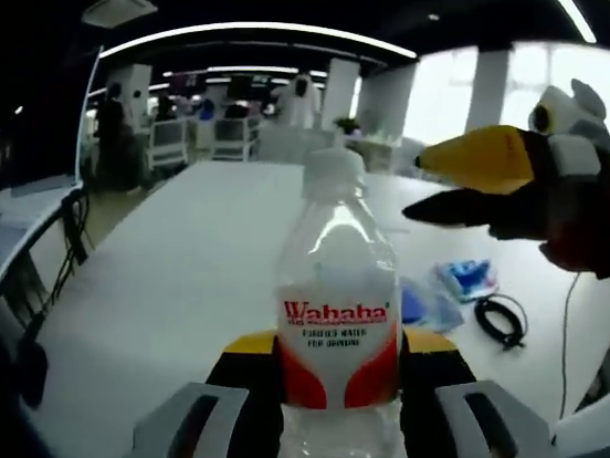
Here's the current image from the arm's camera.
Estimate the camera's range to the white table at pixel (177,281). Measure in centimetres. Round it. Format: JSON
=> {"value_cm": 32}
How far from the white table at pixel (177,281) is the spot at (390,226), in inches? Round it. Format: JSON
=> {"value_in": 20}
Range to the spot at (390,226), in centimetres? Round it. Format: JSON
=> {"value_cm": 58}
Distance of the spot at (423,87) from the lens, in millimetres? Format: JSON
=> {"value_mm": 3261}
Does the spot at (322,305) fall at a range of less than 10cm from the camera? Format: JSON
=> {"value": true}
